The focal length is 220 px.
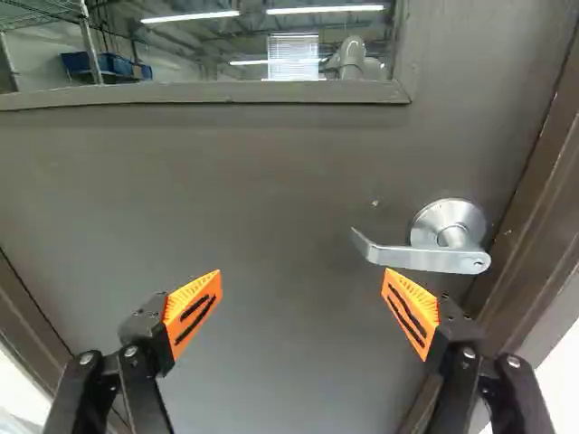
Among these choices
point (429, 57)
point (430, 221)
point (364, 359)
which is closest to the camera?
point (429, 57)

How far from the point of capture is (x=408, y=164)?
0.811 feet

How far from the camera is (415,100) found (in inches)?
8.65

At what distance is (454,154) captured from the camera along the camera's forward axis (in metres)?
0.235

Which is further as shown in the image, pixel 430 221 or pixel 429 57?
pixel 430 221

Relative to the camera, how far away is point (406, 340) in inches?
14.52

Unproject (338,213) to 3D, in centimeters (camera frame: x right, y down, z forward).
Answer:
(5.6, -1.6, 28.6)

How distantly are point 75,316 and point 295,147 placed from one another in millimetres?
642

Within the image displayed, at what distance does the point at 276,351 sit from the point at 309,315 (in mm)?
129

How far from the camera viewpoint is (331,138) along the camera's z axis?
0.248 metres

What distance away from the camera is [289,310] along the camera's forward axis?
1.238ft

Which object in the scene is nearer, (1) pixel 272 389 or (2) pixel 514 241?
(2) pixel 514 241

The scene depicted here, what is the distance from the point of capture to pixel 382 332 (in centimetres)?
36.8

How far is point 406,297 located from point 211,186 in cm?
26.7

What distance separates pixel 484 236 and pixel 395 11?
26.7 cm

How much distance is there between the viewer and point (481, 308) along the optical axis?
28.4 cm

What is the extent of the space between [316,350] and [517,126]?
440 millimetres

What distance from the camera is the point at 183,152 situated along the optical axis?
283 millimetres

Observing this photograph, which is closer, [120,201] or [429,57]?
[429,57]

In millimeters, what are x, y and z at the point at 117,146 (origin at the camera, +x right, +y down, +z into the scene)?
(-249, -111, 295)

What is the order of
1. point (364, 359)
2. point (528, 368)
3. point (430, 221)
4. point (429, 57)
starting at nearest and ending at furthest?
1. point (528, 368)
2. point (429, 57)
3. point (430, 221)
4. point (364, 359)

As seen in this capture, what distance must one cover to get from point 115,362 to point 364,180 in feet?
0.867

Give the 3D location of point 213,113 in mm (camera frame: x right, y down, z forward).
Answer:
(-100, -135, 257)
